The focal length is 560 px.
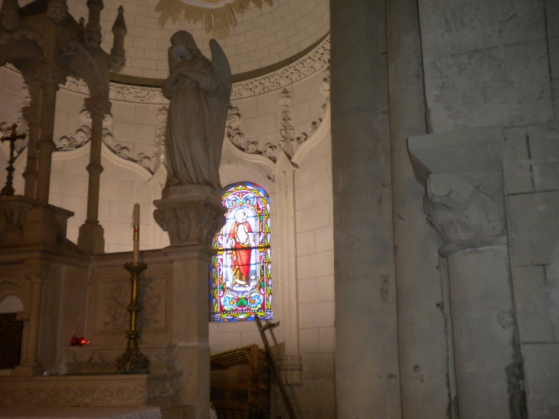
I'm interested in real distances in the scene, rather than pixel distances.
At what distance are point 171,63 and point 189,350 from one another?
2.64m

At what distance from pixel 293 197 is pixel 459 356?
6.56 m

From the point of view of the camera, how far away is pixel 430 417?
2471 millimetres

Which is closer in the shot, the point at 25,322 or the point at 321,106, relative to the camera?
the point at 25,322

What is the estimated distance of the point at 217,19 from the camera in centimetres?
977

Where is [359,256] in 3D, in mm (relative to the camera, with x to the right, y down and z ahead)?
(432, 252, 3023)

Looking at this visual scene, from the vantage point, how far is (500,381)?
6.88 ft

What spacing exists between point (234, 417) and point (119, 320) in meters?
3.46

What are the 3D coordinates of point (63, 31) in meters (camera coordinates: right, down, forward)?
(-2.01, -1.65, 5.22)

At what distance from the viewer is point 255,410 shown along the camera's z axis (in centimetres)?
756

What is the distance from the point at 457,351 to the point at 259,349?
5.88 meters

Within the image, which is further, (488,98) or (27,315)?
(27,315)

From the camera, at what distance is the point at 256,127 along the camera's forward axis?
9.34 metres

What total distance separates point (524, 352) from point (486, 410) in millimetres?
257

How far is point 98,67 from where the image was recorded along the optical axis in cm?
563

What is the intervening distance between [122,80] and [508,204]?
28.1 feet

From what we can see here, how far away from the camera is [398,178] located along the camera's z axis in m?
2.81

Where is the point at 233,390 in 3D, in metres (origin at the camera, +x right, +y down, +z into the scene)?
(-0.62, 2.42, 7.51)

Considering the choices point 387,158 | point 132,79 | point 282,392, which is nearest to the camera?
point 387,158

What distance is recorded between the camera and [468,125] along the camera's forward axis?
237 cm

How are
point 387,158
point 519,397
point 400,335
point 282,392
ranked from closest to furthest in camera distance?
point 519,397, point 400,335, point 387,158, point 282,392

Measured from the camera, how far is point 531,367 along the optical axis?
2.08 m

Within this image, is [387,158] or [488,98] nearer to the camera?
[488,98]
